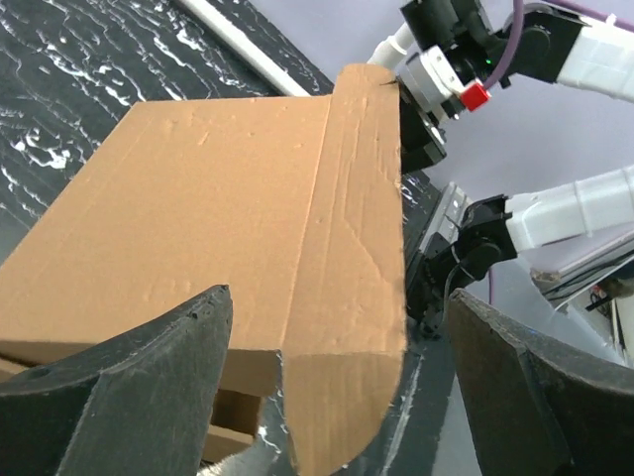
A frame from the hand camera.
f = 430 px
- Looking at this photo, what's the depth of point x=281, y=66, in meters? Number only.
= 0.726
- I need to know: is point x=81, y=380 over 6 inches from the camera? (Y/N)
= N
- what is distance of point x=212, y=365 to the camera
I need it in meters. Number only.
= 0.128
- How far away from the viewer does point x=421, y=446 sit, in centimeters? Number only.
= 44.5
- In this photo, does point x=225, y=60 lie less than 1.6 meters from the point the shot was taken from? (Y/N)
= Y
